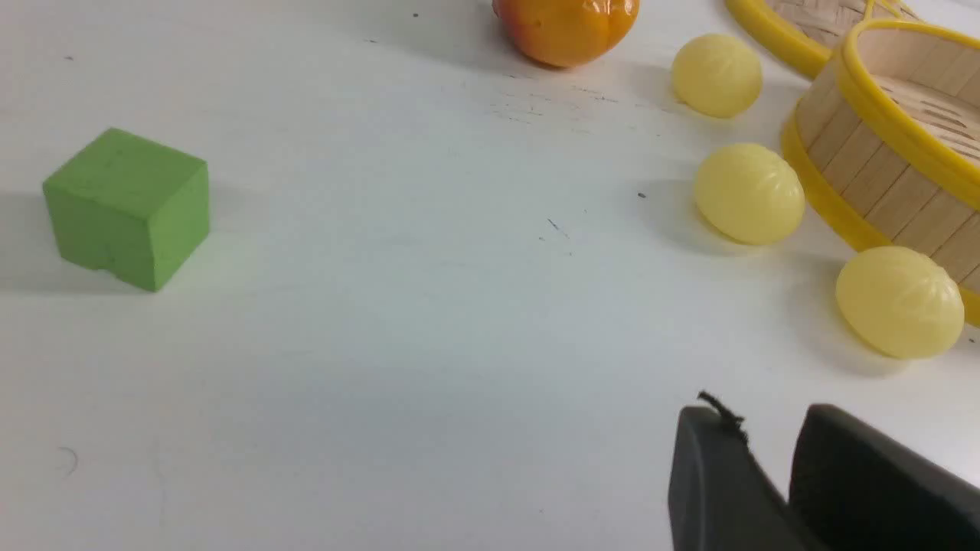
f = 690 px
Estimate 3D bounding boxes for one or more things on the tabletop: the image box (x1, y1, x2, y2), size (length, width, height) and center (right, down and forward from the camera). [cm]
- green block: [44, 129, 209, 291], [3.6, 3.2, 3.5], [-11.7, -1.9, 23.0] cm

